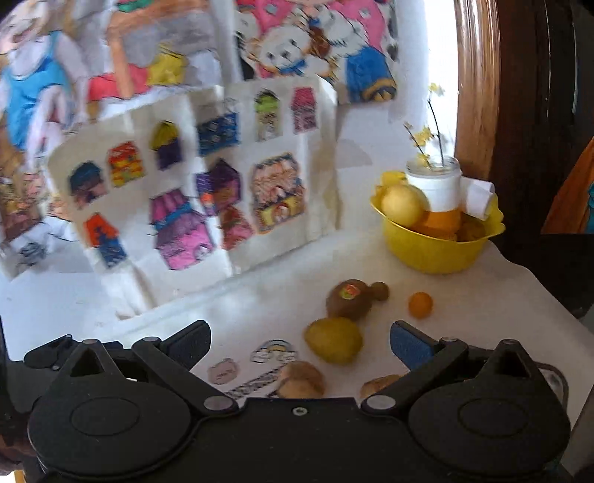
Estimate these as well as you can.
Locate the round yellow plastic bowl with one point. column 434, row 249
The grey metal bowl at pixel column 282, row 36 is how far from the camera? Not in this picture
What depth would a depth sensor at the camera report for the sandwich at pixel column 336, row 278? Not in view
Point to a yellow-green pear-like fruit, then give the depth in centimetres. column 334, row 346, 28.4 centimetres
Depth ordering question: the surface at column 283, row 195 in front of the pale yellow apple at pixel column 401, row 204 relative to the camera? True or false? False
how far away is the brown stickered kiwi from the camera in this shot 32.9 centimetres
